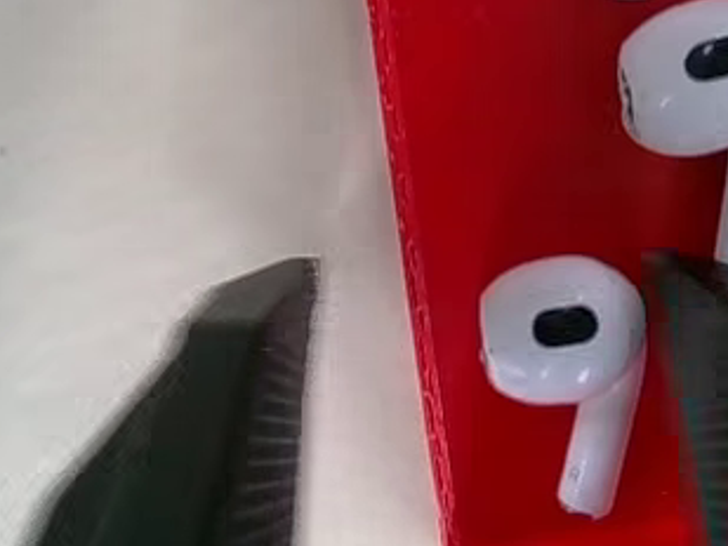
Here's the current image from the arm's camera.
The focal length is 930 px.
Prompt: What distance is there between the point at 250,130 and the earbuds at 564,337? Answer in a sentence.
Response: The segment joining the point at 250,130 and the earbuds at 564,337 has a length of 4.5 centimetres.

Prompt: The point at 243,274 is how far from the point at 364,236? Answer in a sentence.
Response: The 3D distance between the point at 364,236 and the point at 243,274 comes to 1.6 centimetres.

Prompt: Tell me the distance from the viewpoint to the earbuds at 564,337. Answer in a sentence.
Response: From the look of it, the earbuds at 564,337 are 10.0 centimetres from the camera.

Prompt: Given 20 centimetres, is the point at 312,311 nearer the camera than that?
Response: yes

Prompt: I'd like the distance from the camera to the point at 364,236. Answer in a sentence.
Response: The camera is separated from the point at 364,236 by 11.4 centimetres.

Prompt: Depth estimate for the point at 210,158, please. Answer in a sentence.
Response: The camera's distance to the point at 210,158 comes out to 11.4 centimetres.

